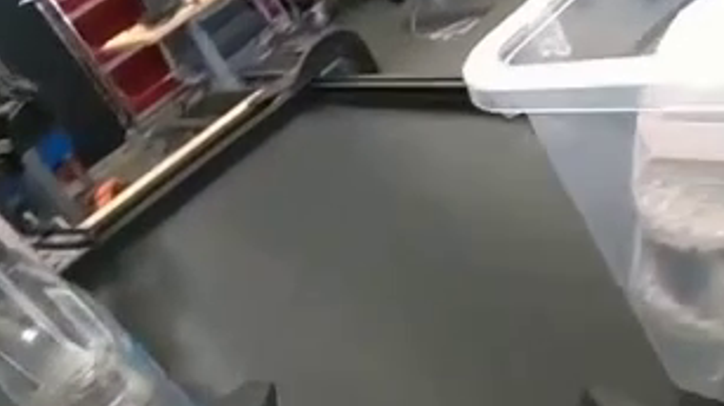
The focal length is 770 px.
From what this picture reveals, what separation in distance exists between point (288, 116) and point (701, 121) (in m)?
0.667

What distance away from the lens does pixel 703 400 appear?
0.890 feet

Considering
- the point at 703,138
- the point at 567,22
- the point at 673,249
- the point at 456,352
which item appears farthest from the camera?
the point at 456,352

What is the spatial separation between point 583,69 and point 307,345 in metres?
0.278

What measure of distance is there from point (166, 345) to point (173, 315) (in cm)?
4.2

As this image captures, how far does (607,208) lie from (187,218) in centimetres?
53.6

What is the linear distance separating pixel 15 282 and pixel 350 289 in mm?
222

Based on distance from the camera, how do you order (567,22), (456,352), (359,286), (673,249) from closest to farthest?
(673,249) < (567,22) < (456,352) < (359,286)

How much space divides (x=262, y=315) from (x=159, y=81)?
408.0 cm

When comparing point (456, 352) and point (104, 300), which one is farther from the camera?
point (104, 300)

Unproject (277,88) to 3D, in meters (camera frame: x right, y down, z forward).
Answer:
(-0.094, -0.124, 0.857)

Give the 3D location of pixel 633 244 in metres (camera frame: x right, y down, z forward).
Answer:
(0.085, 0.013, 0.239)

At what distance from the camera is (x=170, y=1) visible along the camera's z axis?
3174 mm

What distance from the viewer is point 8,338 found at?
0.271m

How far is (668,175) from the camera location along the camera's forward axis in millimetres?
206

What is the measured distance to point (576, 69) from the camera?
0.202 metres

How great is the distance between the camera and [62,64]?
4.259 m

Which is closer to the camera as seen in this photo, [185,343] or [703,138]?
[703,138]

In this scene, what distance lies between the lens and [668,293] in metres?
0.238

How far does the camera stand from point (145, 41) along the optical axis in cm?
307.7

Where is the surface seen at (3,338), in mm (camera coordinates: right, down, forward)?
(-130, 49, 270)

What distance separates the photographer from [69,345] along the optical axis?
0.930 feet

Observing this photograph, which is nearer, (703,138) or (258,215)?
(703,138)
